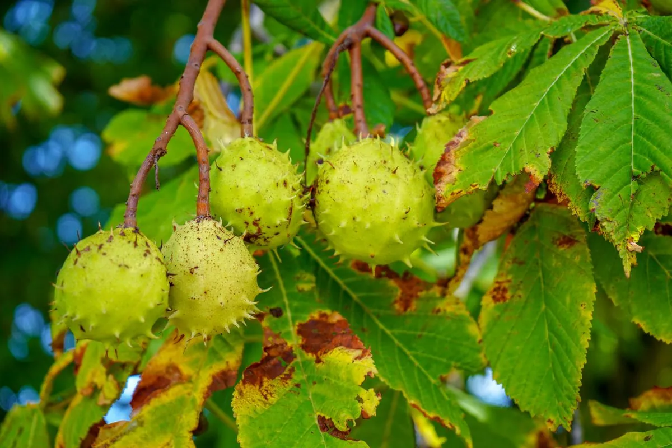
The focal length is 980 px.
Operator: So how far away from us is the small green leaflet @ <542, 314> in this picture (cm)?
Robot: 45.3 cm
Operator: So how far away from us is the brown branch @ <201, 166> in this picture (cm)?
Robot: 40.2 cm
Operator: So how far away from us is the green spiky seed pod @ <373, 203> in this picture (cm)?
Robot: 41.4 cm
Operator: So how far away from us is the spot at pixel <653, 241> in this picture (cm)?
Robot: 45.4 cm
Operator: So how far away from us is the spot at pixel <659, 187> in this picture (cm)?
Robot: 38.7 cm
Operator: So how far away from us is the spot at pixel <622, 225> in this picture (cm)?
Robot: 38.1 cm
